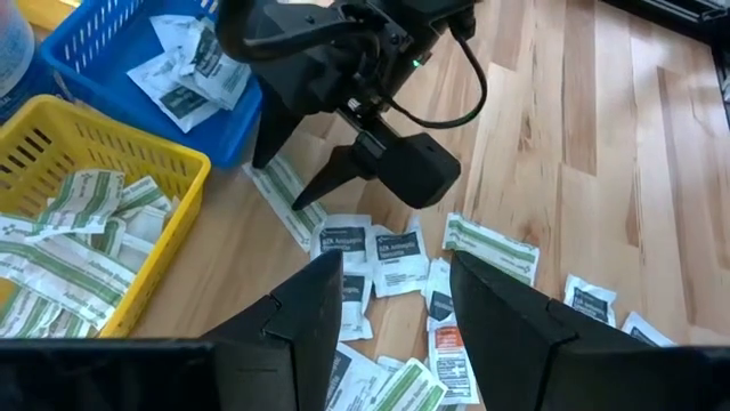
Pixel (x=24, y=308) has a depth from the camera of 199 mm.
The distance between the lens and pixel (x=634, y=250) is 341 mm.
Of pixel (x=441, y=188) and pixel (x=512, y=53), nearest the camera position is pixel (x=441, y=188).
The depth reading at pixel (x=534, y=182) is 349 mm.
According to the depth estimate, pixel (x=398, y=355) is 259 mm from the camera.
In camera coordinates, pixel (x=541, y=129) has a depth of 380 mm.
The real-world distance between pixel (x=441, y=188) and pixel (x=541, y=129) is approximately 220 mm.
